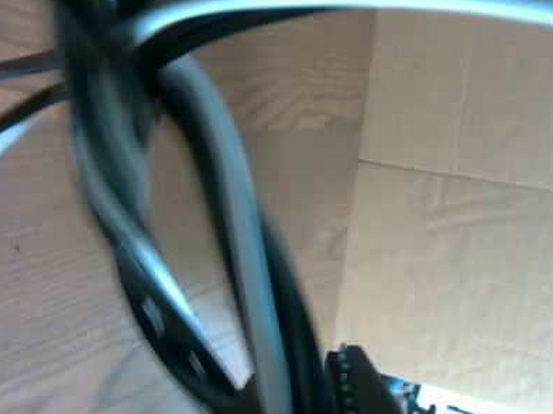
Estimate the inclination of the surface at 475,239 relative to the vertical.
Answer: around 1 degree
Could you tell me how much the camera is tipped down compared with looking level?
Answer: around 26 degrees
